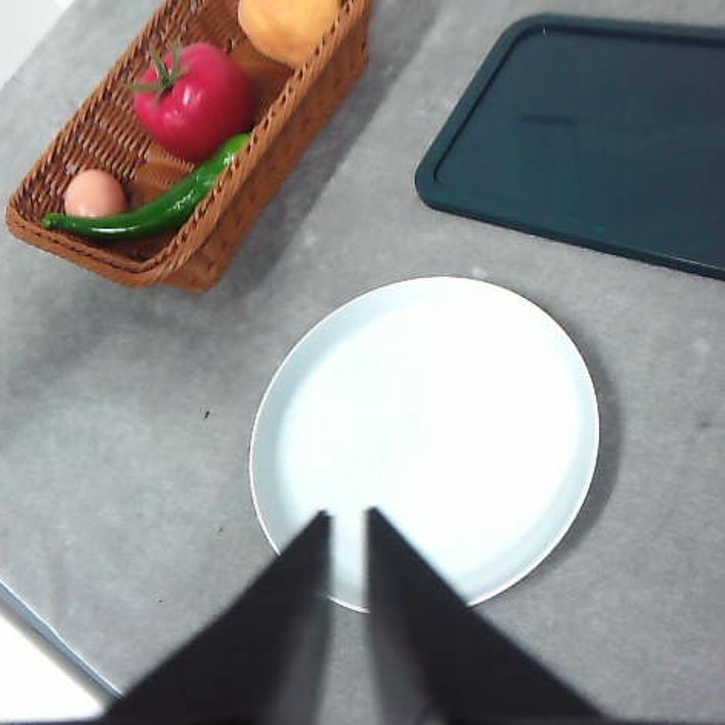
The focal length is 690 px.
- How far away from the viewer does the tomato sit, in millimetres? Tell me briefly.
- Close to 490 mm.
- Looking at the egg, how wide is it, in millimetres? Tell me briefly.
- I'd put it at 45 mm.
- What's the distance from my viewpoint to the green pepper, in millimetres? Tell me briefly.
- Depth: 498 mm.
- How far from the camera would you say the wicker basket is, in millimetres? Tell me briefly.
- Its depth is about 473 mm.
